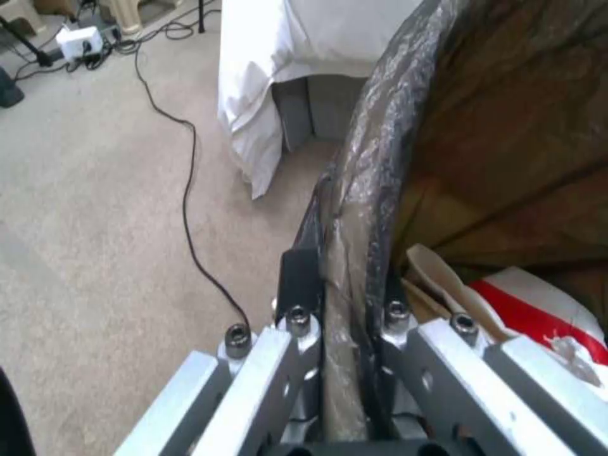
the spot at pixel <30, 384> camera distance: 60 cm
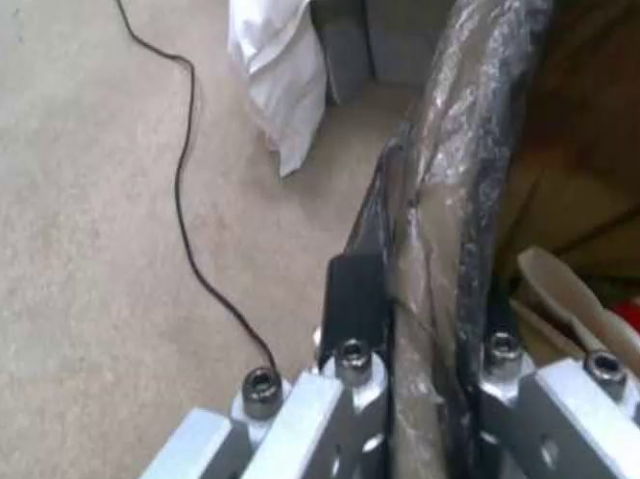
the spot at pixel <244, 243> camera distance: 74 cm
